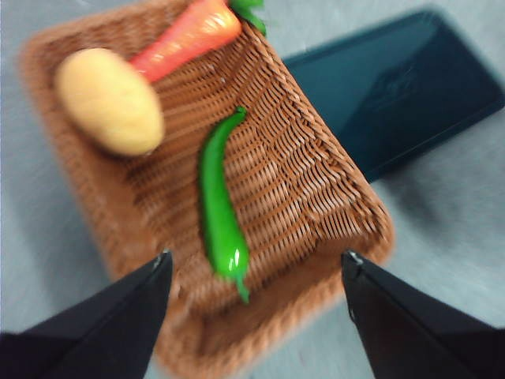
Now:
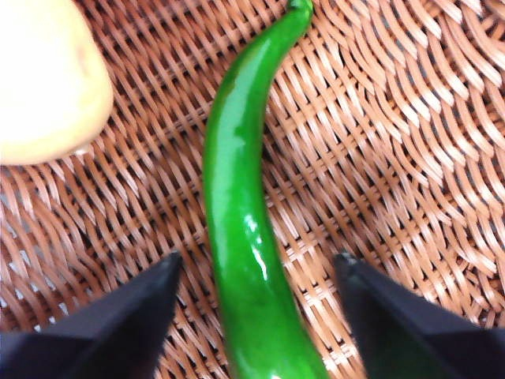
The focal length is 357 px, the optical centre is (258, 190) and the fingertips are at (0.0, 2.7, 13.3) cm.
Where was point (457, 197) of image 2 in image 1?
[303, 189]
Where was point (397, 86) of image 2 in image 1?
[277, 143]
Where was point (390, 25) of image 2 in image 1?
[274, 121]
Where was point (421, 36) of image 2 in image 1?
[284, 124]
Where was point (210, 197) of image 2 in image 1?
[203, 183]
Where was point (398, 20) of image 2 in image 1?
[277, 119]
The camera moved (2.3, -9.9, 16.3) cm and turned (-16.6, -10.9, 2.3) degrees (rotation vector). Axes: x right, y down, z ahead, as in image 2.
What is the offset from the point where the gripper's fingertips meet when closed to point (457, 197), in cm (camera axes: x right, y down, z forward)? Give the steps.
Same point in image 1: (303, 189)
Lens distortion: small
Without the rotation = (303, 189) rotated by (16.6, 10.9, -2.3) degrees = (377, 76)
Disparity in y = 76 − 197 = -121 px
Pixels from centre = 76 − 190 = -114 px
Depth = (focal length × move down − pixels from centre × move ahead) ÷ disparity = (357 × (-9.9) − (-114) × 16.3) ÷ (-121) = (-3534.3 − (-1858.2)) ÷ (-121) = -1676.1 ÷ (-121) = 13.9 cm
Right of the camera = (x − centre x) × depth ÷ focal length = (457 − 258) × 13.9 ÷ 357 = 7.7 cm
Down from the camera = (y − centre y) × depth ÷ focal length = (197 − 190) × 13.9 ÷ 357 = 0.3 cm
Offset = (right, down, depth) − fingertips = (7.7, 0.3, 13.9) − (0.0, 2.7, 13.3) = (7.7, -2.4, 0.6) cm
Between the fingers? no
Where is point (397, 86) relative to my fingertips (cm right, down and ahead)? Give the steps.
Same point in image 1: (277, 143)
Lens distortion: small
Without the rotation = (277, 143) rotated by (16.6, 10.9, -2.3) degrees = (348, 24)
Disparity in y = 24 − 86 = -62 px
Pixels from centre = 24 − 190 = -166 px
Depth = (focal length × move down − pixels from centre × move ahead) ÷ disparity = (357 × (-9.9) − (-166) × 16.3) ÷ (-62) = (-3534.3 − (-2705.8)) ÷ (-62) = -828.5 ÷ (-62) = 13.4 cm
Right of the camera = (x − centre x) × depth ÷ focal length = (397 − 258) × 13.4 ÷ 357 = 5.2 cm
Down from the camera = (y − centre y) × depth ÷ focal length = (86 − 190) × 13.4 ÷ 357 = -3.9 cm
Offset = (right, down, depth) − fingertips = (5.2, -3.9, 13.4) − (0.0, 2.7, 13.3) = (5.2, -6.6, 0.1) cm
Between the fingers? no
